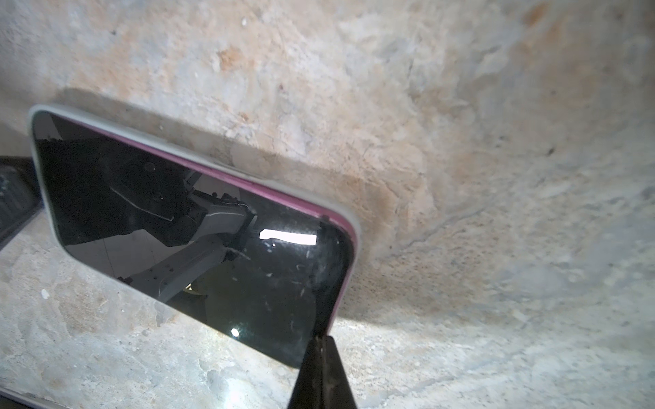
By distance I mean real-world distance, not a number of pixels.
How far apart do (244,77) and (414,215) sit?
79 mm

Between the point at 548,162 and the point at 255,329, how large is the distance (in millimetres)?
122

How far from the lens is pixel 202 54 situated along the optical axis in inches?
3.31

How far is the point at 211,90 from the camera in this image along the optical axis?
0.088 meters

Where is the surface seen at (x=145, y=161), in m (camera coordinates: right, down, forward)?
(-0.069, -0.023, 0.093)

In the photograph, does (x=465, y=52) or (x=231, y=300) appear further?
(x=231, y=300)

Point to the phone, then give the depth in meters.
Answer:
[177,230], 0.099 meters

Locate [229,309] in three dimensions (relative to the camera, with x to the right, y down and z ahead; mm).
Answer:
(-39, 37, 104)

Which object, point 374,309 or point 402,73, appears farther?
point 374,309

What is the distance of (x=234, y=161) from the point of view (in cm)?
9.5

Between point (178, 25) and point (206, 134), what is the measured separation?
35 millimetres

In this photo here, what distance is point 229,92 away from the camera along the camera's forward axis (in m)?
0.086

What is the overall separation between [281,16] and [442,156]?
0.225ft

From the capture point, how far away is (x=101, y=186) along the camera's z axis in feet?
0.335

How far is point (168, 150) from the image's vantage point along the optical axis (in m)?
0.095

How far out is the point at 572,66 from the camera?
0.207 ft

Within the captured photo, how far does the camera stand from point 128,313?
146 millimetres
